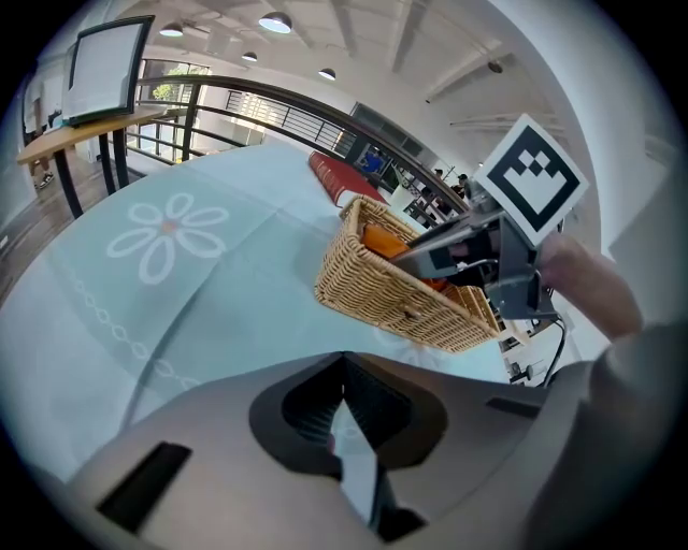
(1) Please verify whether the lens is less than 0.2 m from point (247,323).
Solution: yes
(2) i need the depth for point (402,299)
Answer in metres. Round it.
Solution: 0.16
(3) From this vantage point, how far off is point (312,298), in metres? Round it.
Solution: 0.19
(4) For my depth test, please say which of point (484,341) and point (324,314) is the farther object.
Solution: point (484,341)
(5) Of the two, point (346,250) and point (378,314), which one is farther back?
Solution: point (378,314)
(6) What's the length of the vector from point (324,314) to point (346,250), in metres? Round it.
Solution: 0.08
